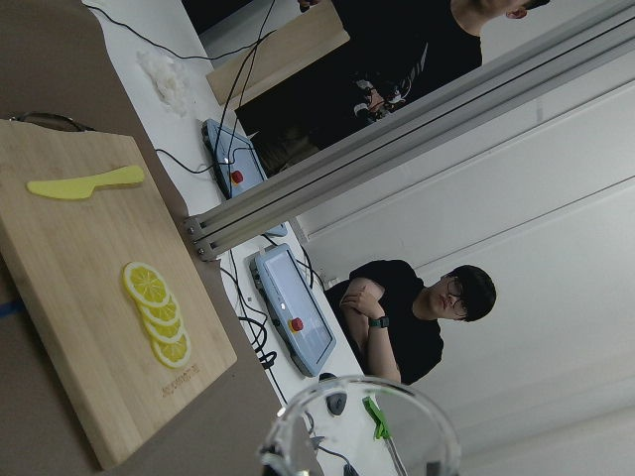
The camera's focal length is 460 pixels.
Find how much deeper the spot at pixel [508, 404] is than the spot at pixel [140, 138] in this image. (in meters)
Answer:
1.88
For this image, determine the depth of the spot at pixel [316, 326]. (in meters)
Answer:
1.13
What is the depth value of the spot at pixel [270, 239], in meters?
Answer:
1.17
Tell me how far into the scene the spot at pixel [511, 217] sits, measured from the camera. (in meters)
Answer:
2.36
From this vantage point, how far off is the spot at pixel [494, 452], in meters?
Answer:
2.24
